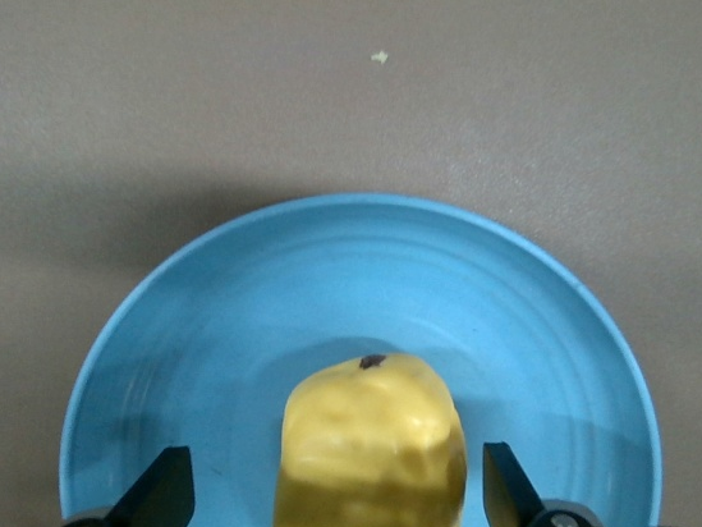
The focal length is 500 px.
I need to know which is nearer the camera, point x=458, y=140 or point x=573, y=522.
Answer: point x=573, y=522
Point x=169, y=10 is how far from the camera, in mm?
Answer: 169
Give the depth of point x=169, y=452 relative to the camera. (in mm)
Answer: 145
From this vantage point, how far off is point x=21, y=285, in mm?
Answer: 180
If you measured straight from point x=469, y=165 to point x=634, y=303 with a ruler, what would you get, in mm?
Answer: 78
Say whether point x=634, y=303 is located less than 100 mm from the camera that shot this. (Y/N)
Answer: N.
